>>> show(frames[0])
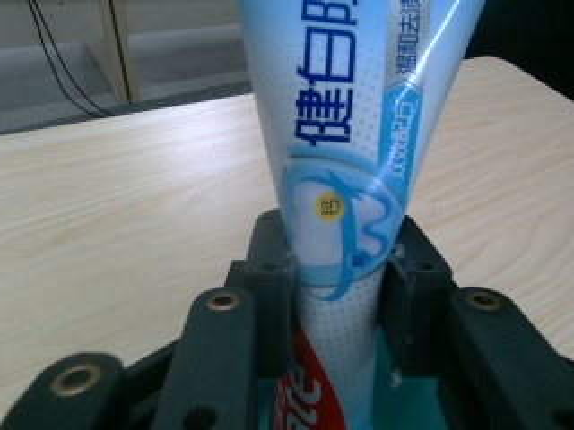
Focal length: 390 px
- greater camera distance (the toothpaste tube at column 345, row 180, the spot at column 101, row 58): the spot at column 101, row 58
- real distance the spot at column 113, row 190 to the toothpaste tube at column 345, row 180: 8.9 inches
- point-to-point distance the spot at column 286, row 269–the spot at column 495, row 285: 8.7 inches
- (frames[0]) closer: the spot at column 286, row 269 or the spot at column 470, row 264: the spot at column 286, row 269
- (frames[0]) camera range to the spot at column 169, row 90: 59.6 inches
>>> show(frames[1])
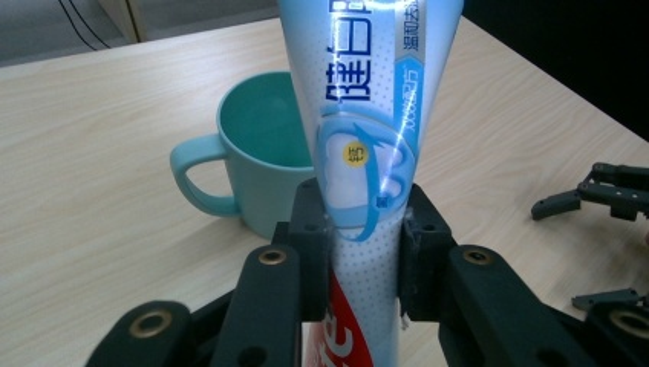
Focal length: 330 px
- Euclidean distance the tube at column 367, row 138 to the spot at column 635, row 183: 12.6 inches
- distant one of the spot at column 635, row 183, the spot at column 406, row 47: the spot at column 635, row 183
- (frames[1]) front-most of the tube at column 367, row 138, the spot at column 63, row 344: the tube at column 367, row 138
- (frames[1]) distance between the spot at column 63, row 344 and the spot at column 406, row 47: 9.7 inches
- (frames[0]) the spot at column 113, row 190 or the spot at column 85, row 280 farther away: the spot at column 113, row 190
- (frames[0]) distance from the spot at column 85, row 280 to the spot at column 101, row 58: 58.8 inches
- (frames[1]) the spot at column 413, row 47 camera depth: 3.0 inches
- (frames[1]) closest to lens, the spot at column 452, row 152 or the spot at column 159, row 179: the spot at column 159, row 179
